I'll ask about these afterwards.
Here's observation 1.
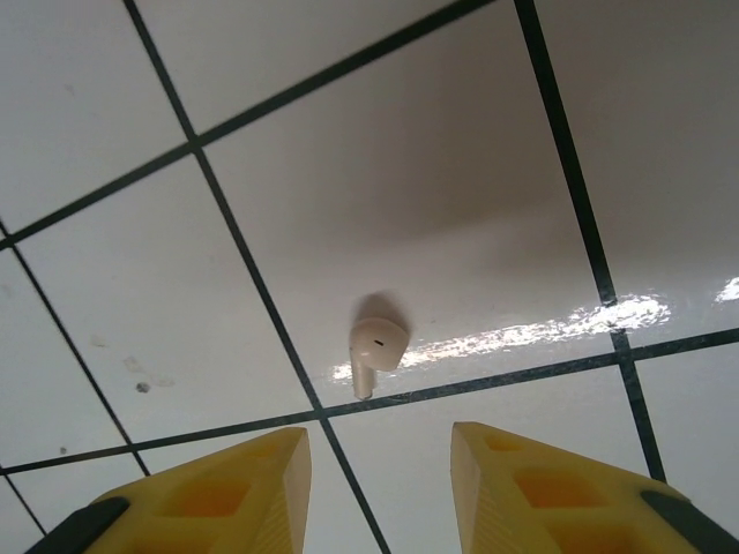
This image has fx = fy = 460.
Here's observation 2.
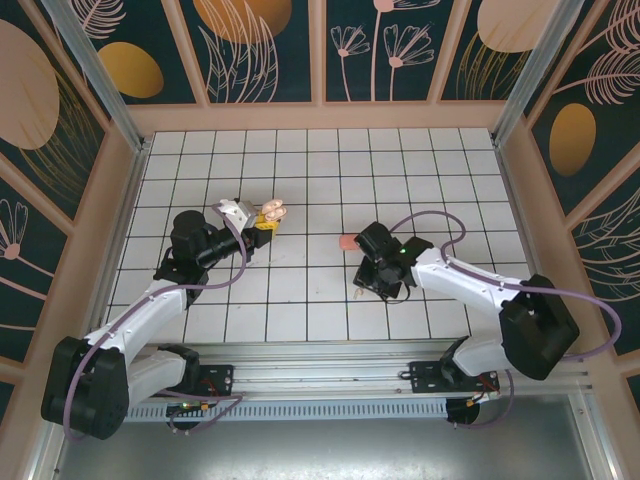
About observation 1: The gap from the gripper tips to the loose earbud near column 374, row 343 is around 4.7 centimetres.
